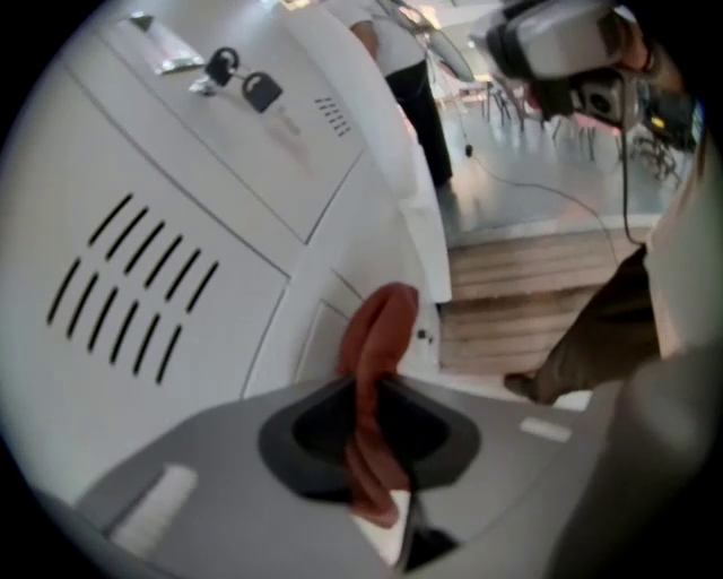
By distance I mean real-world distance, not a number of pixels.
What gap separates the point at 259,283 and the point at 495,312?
3.108 feet

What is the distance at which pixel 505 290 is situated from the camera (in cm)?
69.1

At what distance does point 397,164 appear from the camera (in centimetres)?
34.7

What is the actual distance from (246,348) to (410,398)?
0.286 feet

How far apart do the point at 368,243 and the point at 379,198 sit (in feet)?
0.379

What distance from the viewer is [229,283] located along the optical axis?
0.248 ft

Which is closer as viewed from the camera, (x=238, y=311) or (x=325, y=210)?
(x=238, y=311)

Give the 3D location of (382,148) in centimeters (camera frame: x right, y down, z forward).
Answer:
(4.2, -31.2, 31.1)

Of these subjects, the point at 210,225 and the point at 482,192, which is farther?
the point at 482,192

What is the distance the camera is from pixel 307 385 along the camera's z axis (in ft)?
0.267

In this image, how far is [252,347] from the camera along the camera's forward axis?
82 mm

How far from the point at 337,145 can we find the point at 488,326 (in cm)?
90.6

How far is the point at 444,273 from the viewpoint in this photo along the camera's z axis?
1.936ft

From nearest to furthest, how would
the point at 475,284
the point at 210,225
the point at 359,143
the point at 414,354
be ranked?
the point at 210,225
the point at 359,143
the point at 414,354
the point at 475,284

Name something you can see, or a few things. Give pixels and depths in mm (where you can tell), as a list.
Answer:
- cloth (382, 327): 107 mm
- locker doors (148, 351)
- wooden floor (519, 312): 644 mm

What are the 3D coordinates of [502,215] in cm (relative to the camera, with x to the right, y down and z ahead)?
(80.4, -43.2, 77.9)

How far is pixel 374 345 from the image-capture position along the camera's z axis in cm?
10.3

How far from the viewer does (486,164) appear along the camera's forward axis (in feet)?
3.063
